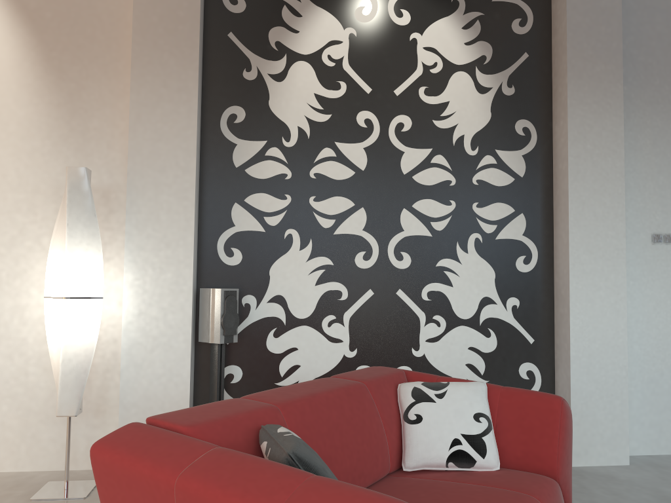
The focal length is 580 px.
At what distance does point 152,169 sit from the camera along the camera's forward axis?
11.4ft

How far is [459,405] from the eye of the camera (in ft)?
8.15

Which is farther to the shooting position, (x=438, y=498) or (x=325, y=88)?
(x=325, y=88)

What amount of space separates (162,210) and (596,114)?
289 cm

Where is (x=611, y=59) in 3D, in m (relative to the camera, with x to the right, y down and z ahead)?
(1.86, -1.30, 3.92)

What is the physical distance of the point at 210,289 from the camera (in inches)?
137

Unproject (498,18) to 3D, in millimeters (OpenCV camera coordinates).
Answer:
(1138, -1625, 4043)

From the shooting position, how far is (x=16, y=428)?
3493 millimetres

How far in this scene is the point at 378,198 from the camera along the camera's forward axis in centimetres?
386

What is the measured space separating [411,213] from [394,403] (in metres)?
1.63

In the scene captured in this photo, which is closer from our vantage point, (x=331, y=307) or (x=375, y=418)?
(x=375, y=418)

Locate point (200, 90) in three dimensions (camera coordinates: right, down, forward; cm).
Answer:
(-86, -103, 370)

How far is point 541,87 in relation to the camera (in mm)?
4056

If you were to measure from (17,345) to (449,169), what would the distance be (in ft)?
9.69

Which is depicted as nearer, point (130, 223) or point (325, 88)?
point (130, 223)

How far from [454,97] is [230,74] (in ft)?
4.95

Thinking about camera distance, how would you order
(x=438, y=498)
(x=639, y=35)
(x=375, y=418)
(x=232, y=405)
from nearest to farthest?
(x=232, y=405)
(x=438, y=498)
(x=375, y=418)
(x=639, y=35)

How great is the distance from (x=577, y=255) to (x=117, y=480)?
10.5 ft

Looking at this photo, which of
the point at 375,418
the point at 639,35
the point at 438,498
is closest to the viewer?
the point at 438,498

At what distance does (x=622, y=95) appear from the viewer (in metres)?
3.91

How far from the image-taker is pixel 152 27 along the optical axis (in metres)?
3.54

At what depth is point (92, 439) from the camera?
3546mm

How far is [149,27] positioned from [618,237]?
10.8 feet
